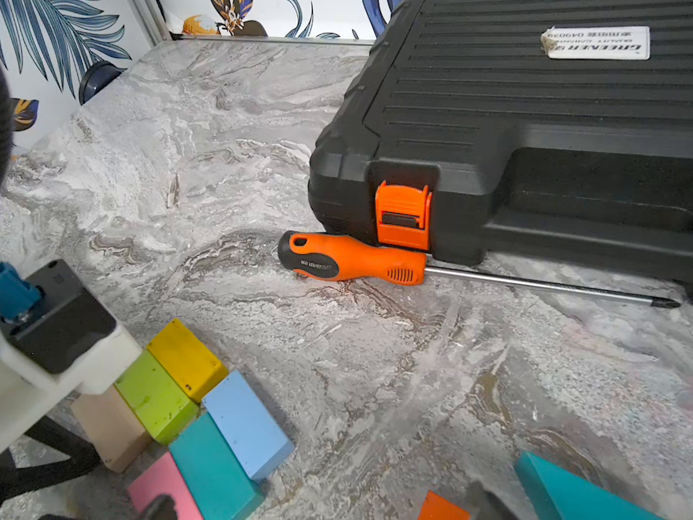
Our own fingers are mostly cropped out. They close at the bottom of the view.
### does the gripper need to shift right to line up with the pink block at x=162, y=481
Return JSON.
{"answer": false}

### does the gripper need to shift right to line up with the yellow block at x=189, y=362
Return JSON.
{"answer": false}

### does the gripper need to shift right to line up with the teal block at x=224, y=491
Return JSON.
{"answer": false}

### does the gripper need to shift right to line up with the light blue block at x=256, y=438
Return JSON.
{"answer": false}

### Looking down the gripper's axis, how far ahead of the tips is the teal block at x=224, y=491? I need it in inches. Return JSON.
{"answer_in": 3.3}

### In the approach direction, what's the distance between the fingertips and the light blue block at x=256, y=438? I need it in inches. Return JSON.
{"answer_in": 4.2}

